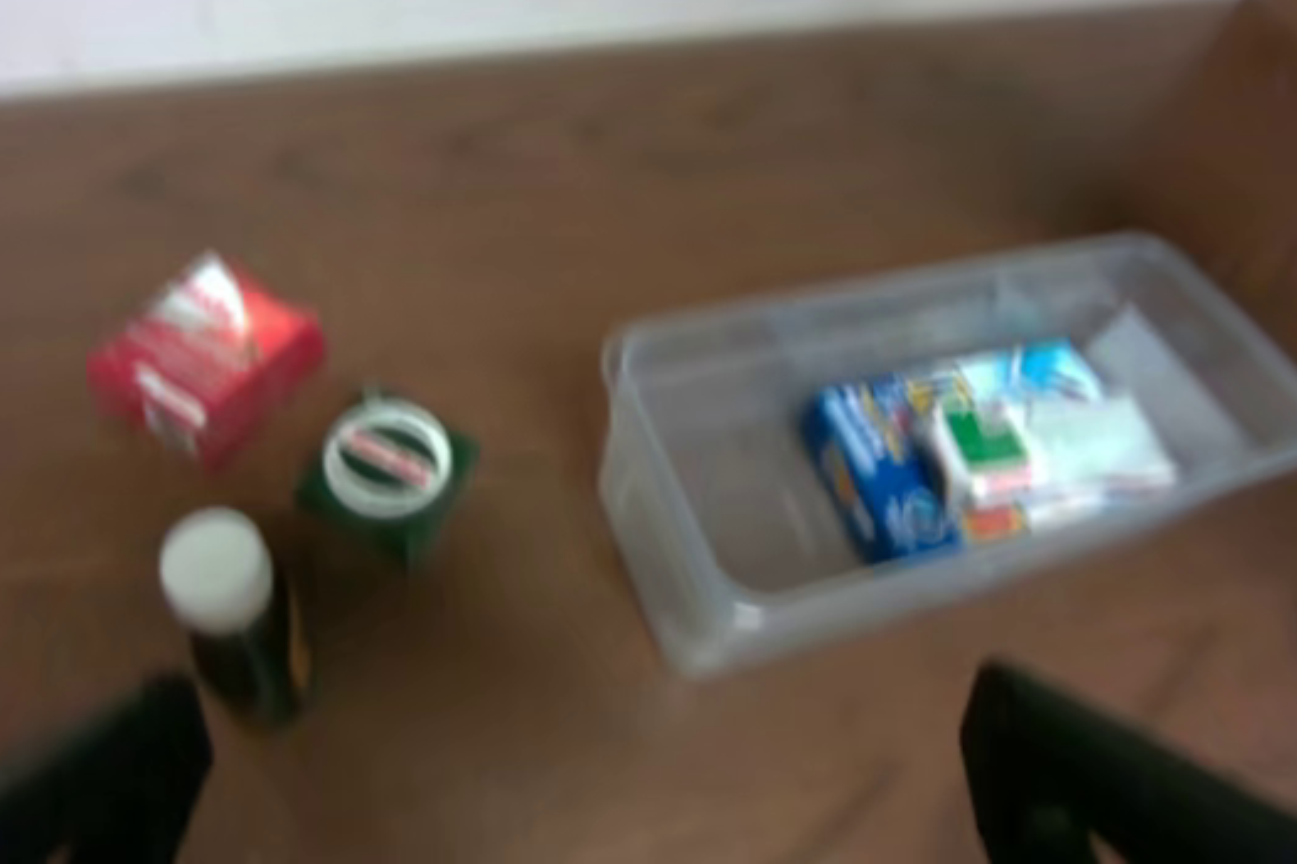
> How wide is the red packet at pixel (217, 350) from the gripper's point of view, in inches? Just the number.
3
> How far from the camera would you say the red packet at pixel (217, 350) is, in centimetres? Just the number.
38
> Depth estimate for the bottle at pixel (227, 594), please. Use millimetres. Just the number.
238
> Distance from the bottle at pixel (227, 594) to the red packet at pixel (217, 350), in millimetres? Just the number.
174
